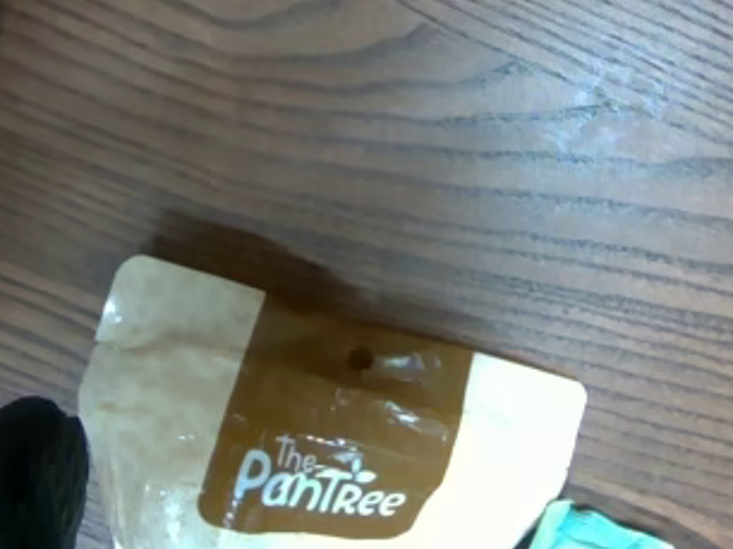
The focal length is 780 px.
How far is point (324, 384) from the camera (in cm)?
23.1
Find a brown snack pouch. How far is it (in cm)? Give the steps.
Pixel: (331, 454)
Endpoints: (79, 409), (521, 536)
Size in the image = √((521 − 79)² + (536 − 409)²) = 460 px
Actual size ≈ 14.3 cm
Depth = focal length × actual size ÷ size in the image = 780 × 14.3 ÷ 460 = 24.2 cm
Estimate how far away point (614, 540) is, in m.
0.26
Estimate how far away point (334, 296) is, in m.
0.26
